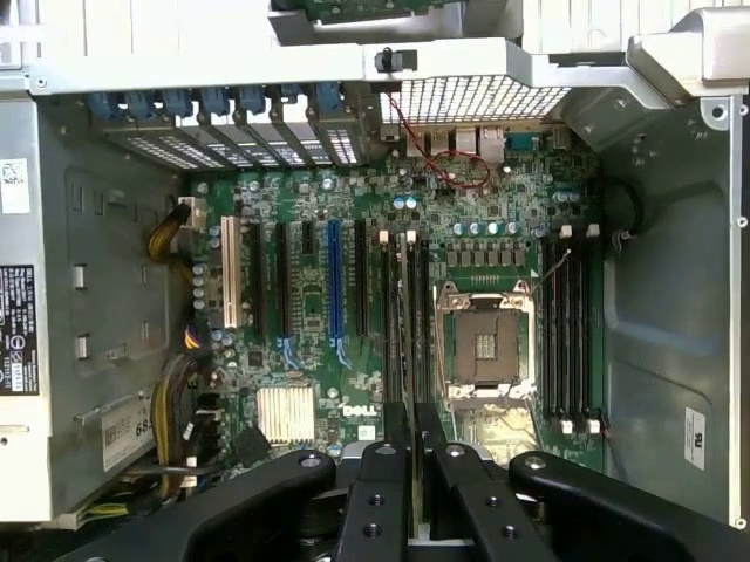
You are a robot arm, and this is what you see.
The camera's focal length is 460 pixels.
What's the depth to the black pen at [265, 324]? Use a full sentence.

I can't tell, because I don't see any black pen.

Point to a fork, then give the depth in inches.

I don't see a fork.

